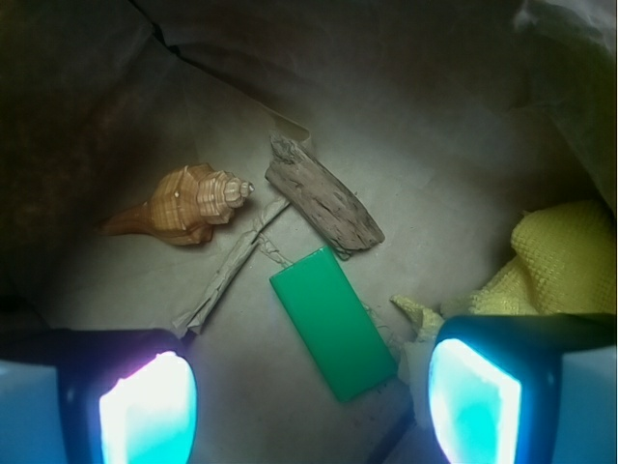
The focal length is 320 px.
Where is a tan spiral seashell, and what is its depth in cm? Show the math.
Location: (196, 198)
Edge pixels: (158, 184), (200, 242)
Size in the image = √((200 − 158)² + (242 − 184)²) = 72 px
Physical size ≈ 2.9 cm
Distance = focal length × physical size ÷ size in the image = 320 × 2.9 ÷ 72 = 12.9 cm
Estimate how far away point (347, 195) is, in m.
0.13
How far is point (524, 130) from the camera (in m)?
0.11
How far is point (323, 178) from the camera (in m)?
0.13
